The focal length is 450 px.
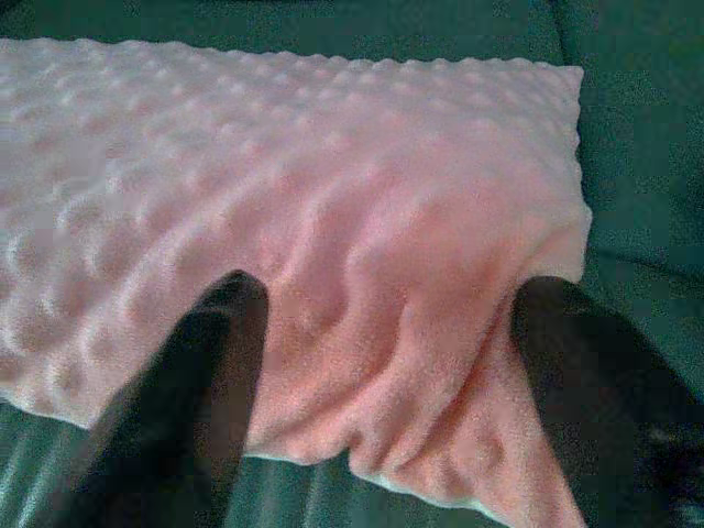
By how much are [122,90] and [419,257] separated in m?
0.161

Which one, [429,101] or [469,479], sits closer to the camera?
[469,479]

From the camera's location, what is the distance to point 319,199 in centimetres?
12.3

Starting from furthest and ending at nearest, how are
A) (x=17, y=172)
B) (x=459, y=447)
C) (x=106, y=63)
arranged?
(x=106, y=63) > (x=17, y=172) > (x=459, y=447)

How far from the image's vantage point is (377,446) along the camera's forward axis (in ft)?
0.368

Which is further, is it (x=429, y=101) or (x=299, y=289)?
(x=429, y=101)

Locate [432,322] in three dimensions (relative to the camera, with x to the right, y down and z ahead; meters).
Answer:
(0.019, 0.015, 0.108)

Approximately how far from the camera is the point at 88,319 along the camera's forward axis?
12.8 centimetres

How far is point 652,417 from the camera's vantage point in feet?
0.202

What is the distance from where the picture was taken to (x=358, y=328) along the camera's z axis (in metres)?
0.113

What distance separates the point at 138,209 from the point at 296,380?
0.235 ft

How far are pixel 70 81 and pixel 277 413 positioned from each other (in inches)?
7.17

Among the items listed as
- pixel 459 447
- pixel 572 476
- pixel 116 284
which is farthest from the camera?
pixel 116 284

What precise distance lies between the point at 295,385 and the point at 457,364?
0.043 meters

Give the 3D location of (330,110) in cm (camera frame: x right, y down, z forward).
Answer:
(-0.9, -5.8, 17.2)

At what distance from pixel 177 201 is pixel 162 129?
50 millimetres

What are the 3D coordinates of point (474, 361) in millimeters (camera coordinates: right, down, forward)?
(28, 24, 106)

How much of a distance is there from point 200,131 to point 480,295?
11.7 cm

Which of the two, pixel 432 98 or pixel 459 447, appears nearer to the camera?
pixel 459 447

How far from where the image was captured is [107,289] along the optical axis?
12.9cm

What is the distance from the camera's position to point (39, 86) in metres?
0.199

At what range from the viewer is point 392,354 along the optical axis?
11.1 centimetres

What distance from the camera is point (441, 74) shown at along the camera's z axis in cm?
20.3
